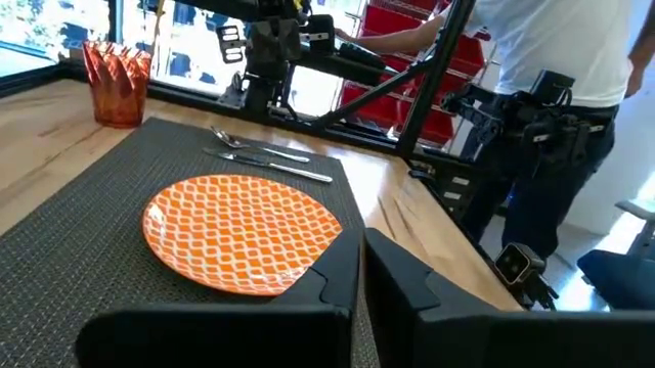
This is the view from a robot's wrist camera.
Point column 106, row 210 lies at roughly 343 mm from the camera.
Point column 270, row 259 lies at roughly 346 mm from the camera.
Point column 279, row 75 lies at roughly 702 mm from the camera.
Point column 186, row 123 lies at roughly 623 mm from the camera.
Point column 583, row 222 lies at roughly 3390 mm from the camera.
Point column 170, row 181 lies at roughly 429 mm from the camera.
